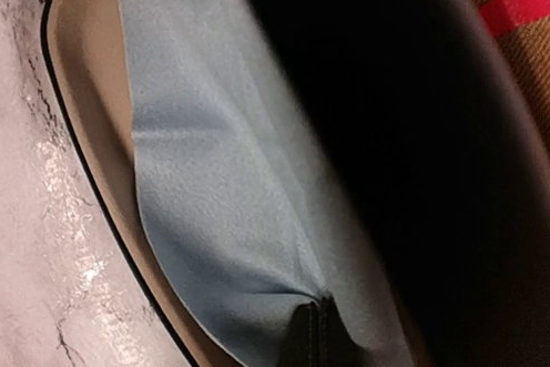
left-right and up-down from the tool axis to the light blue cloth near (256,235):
left 1.5 cm and up 2.4 cm
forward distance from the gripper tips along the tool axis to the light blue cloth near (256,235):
0.9 cm
